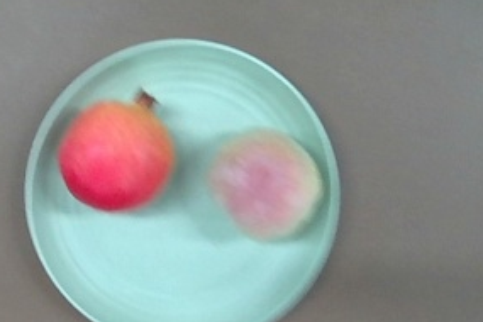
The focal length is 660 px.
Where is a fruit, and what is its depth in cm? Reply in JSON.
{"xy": [116, 153], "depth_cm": 42.5}
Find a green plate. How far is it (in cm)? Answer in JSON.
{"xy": [165, 275], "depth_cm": 50.6}
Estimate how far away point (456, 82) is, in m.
0.475
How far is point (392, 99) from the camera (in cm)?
47.9
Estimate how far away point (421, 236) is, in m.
0.496
